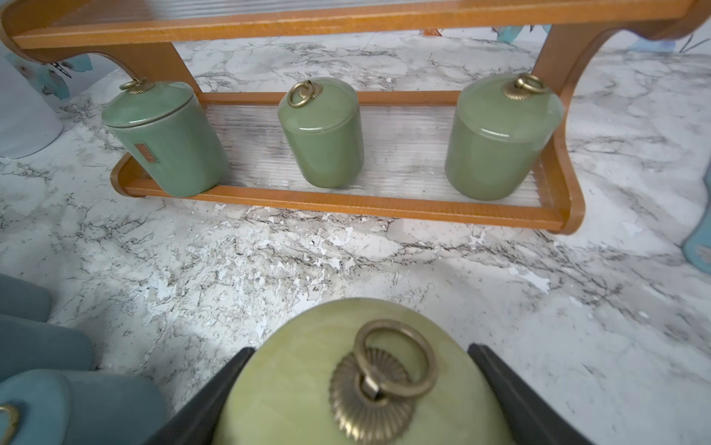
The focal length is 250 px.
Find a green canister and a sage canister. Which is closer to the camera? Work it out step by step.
Green canister: at (509, 110), depth ≈ 17.5 cm
Sage canister: at (319, 112), depth ≈ 20.8 cm
Compare the depths: 17.5 < 20.8
Answer: green canister
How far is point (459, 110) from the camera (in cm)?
20.1
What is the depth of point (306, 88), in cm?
21.3
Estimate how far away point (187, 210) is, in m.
0.301
